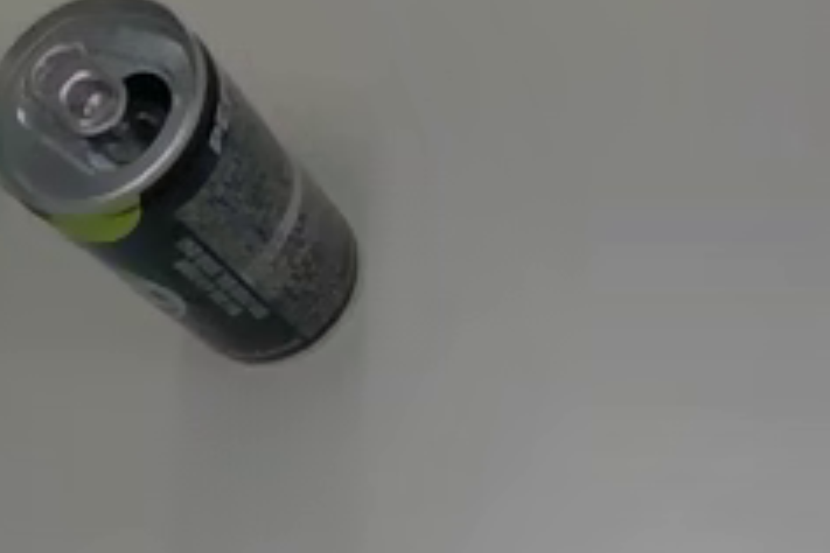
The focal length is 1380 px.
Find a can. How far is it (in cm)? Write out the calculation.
Position in the image: (124, 127)
Edges: (100, 258), (251, 107)
Span in pixels = sqrt((251 - 100)^2 + (258 - 107)^2) = 214 px
Physical span: about 4.7 cm
Distance = focal length * physical span / span in pixels = 1380 * 4.7 / 214 = 30.3 cm
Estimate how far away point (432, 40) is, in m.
0.397
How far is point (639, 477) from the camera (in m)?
0.348
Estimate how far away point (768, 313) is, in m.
0.353
